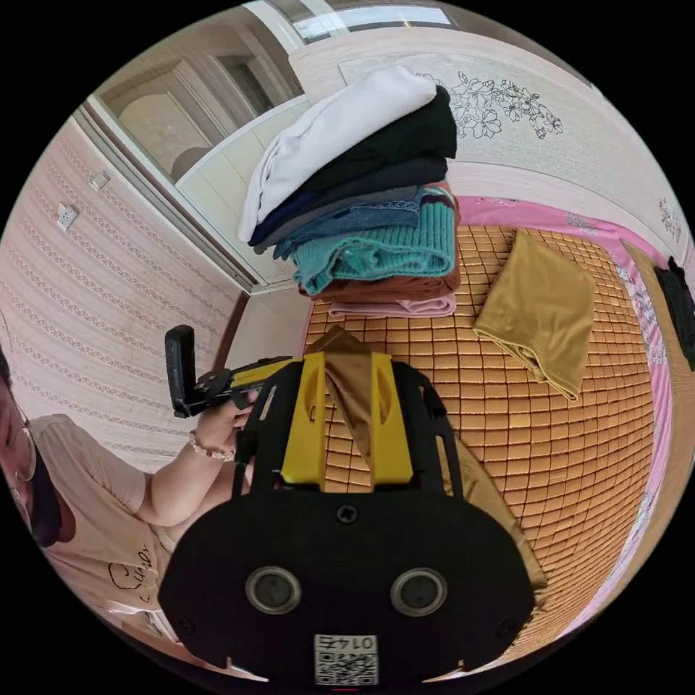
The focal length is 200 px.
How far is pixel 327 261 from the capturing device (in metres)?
0.247

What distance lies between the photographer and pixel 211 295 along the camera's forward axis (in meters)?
1.110

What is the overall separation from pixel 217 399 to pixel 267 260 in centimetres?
116.3

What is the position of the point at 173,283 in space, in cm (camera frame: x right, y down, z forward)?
(-101.8, -40.6, 87.5)

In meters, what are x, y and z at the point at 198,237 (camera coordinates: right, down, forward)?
(-0.960, -0.734, 0.955)

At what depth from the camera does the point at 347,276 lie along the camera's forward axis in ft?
0.979

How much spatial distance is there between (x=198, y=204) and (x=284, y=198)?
111.7cm

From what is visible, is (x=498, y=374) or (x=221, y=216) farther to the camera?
(x=221, y=216)

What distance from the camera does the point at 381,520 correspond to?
0.137 ft

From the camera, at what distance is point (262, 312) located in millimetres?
1242

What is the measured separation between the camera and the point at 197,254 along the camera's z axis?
0.983 meters

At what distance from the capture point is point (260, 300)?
4.242 feet

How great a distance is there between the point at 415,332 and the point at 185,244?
55.49 inches

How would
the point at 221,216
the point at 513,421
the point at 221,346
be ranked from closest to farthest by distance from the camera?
the point at 513,421 → the point at 221,216 → the point at 221,346

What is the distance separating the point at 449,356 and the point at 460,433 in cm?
12.7

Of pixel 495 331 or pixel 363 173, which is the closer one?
pixel 363 173

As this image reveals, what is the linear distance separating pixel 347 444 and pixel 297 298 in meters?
1.046

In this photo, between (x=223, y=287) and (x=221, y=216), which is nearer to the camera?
(x=221, y=216)

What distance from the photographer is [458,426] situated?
276 mm

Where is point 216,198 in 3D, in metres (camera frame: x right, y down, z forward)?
(-0.674, -0.788, 0.723)

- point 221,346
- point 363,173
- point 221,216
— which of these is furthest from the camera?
point 221,346

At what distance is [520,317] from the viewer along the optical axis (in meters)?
0.271

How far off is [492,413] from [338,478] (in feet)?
0.898
